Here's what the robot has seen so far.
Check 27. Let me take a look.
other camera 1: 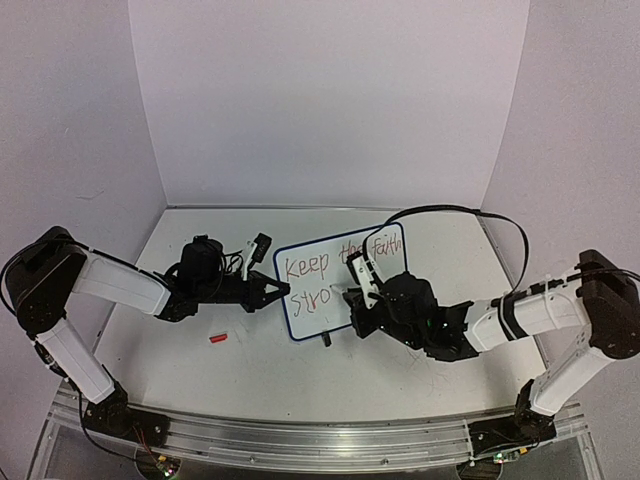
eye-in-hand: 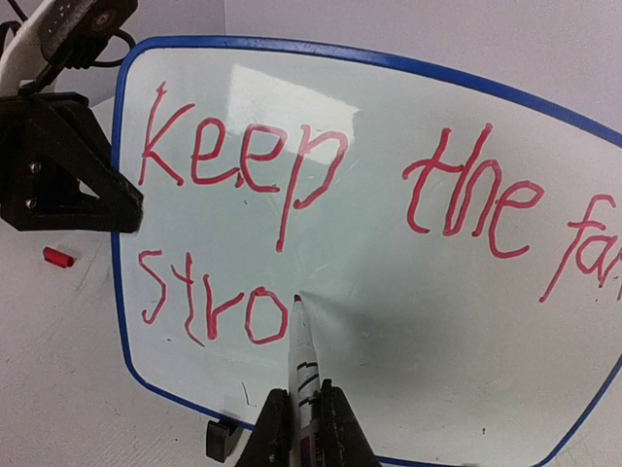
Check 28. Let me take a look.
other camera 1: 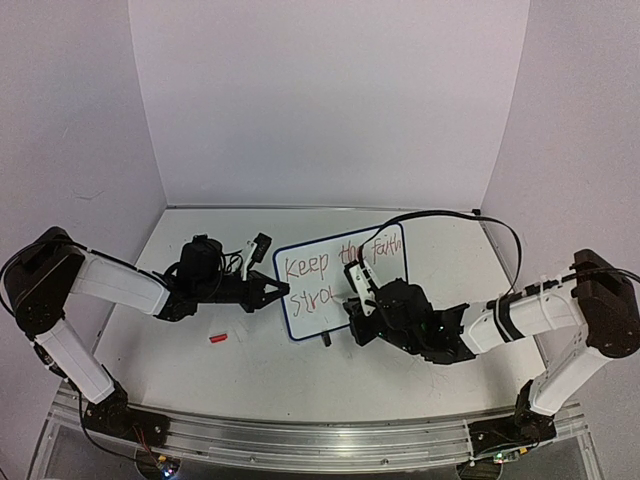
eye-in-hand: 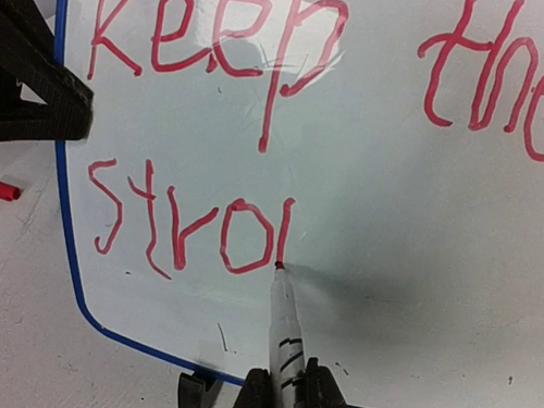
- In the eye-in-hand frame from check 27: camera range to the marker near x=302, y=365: 104 mm
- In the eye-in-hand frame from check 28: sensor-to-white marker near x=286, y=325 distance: 110 mm
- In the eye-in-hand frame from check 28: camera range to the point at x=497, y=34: 91 mm
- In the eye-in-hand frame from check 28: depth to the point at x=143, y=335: 183 mm
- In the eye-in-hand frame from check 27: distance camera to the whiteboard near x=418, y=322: 139 mm
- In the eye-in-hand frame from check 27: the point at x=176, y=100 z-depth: 130 mm
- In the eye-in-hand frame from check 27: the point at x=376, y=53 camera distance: 108 mm
